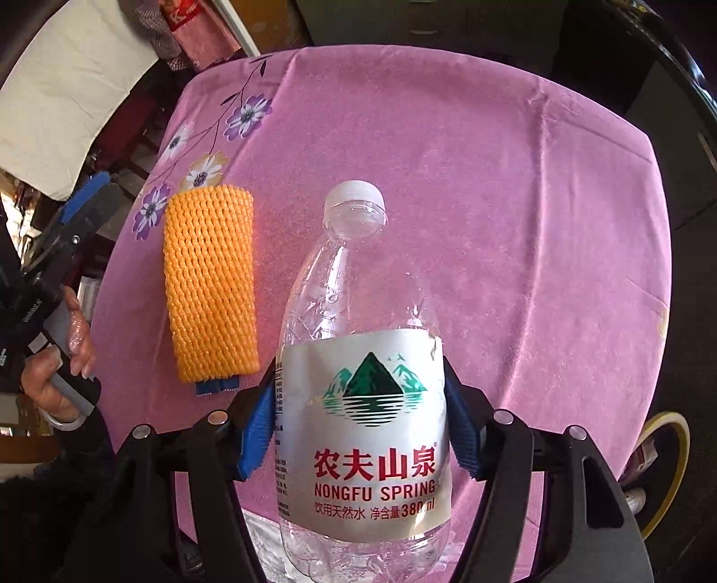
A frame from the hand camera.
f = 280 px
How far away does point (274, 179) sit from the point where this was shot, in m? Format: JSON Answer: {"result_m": 0.214}
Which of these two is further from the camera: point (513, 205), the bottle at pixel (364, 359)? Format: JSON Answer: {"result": "point (513, 205)"}
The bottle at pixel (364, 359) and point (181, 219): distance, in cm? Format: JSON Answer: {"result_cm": 16.1}
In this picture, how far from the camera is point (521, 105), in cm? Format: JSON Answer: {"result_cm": 17.0}
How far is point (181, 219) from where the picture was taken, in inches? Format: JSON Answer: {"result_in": 6.3}
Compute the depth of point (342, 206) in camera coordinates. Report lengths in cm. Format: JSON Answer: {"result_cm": 14.1}
